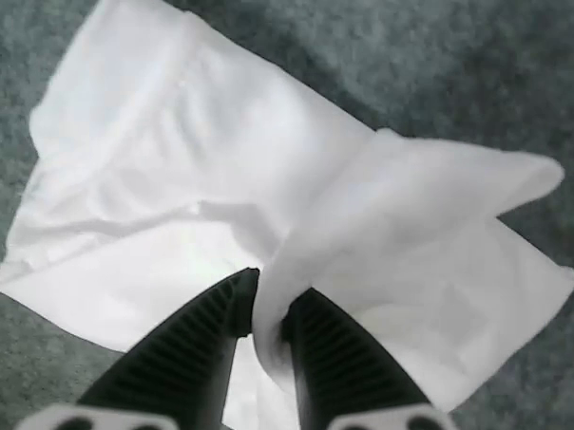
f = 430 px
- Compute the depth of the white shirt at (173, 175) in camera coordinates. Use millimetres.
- 148 millimetres
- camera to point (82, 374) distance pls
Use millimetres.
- 193 millimetres
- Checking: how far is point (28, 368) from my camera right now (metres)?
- 0.193 metres
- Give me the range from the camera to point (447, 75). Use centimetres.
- 15.1 centimetres
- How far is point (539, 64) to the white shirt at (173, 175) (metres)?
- 0.134 metres
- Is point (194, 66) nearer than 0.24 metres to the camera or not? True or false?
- True
